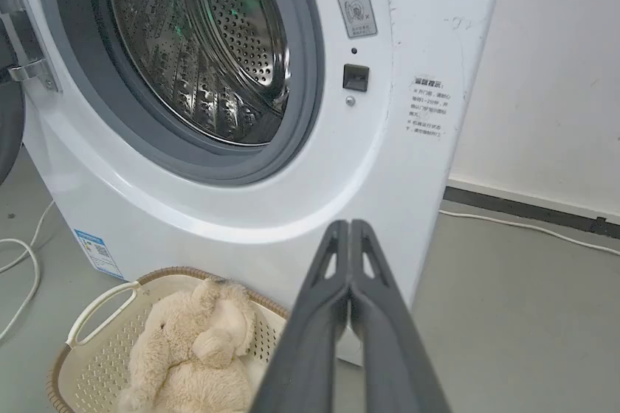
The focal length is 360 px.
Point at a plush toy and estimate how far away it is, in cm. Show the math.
Position in the image: (186, 396)
Opposite edges: (128, 367), (247, 376)
Apparent span = sqrt((247 - 128)^2 + (376 - 367)^2) = 119 px
True span ≈ 15.1 cm
Depth = focal length * true span / apparent span = 360 * 15.1 / 119 = 45.7 cm
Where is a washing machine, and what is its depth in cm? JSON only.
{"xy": [74, 44], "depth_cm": 41.8}
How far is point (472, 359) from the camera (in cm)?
63.4
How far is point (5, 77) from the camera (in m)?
0.421
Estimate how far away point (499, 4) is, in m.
0.673
